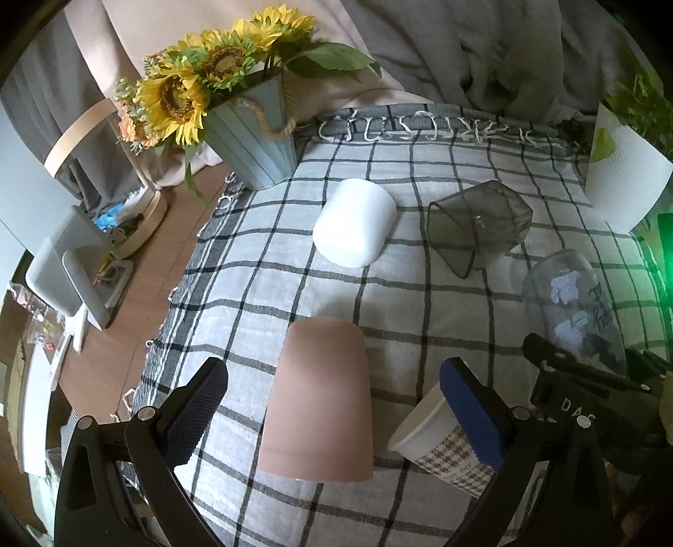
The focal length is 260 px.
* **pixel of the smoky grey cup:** (480, 223)
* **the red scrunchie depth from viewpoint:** red scrunchie not found
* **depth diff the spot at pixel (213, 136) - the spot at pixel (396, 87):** -0.08 m
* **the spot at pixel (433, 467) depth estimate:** 0.11 m
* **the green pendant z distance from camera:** not in this picture
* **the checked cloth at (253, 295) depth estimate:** 0.26 m
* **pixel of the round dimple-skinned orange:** not in the image
